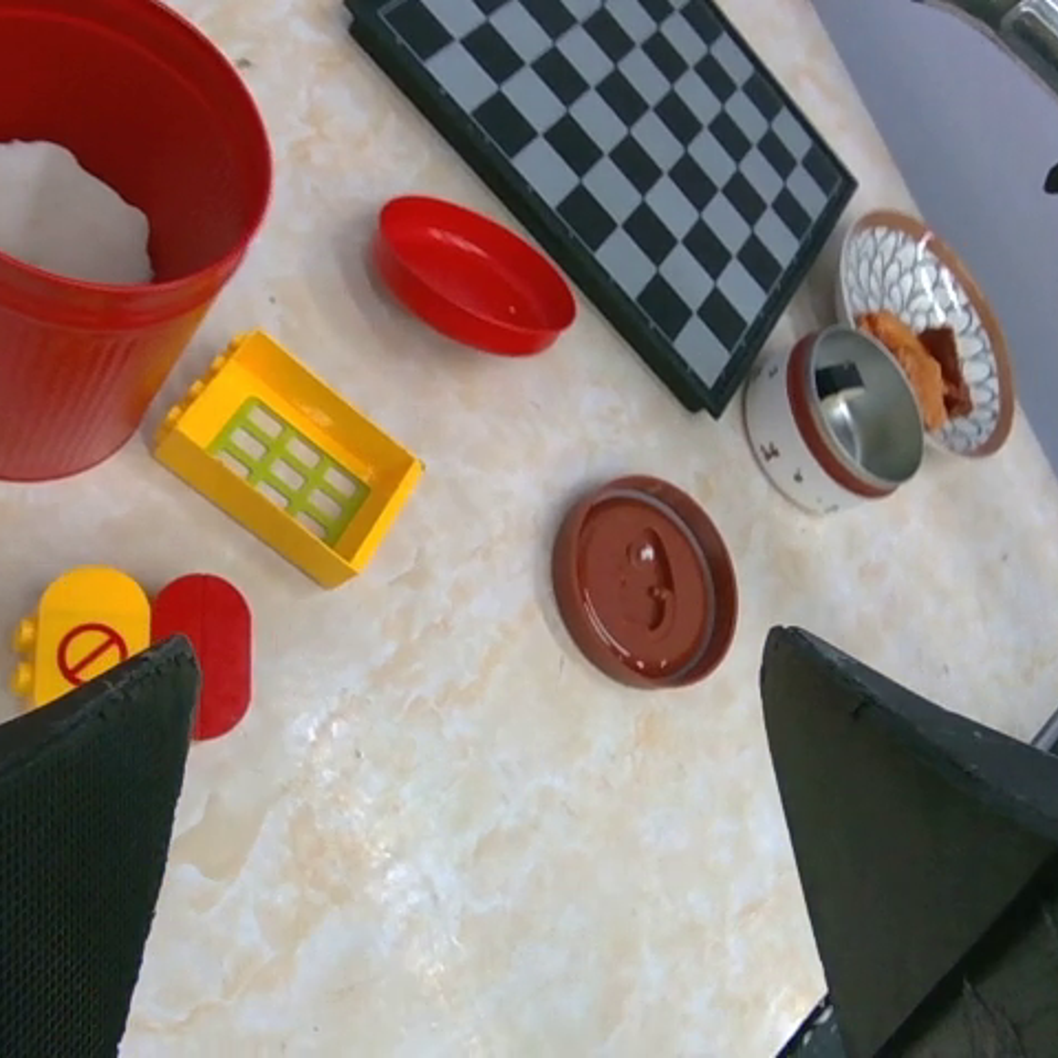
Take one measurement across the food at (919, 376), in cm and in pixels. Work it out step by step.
True span: about 9.3 cm
Endpoints: (878, 314), (947, 419)
Span in the image = sqrt((947 - 878)^2 + (419 - 314)^2) = 126 px
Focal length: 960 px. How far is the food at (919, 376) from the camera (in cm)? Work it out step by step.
Depth = focal length * true span / span in the image = 960 * 9.3 / 126 = 70.9 cm
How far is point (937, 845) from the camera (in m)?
0.092
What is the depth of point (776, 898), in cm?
51.6
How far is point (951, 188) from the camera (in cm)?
87.9
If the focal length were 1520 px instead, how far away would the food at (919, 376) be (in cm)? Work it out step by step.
Depth = focal length * true span / span in the image = 1520 * 9.3 / 126 = 112.2 cm
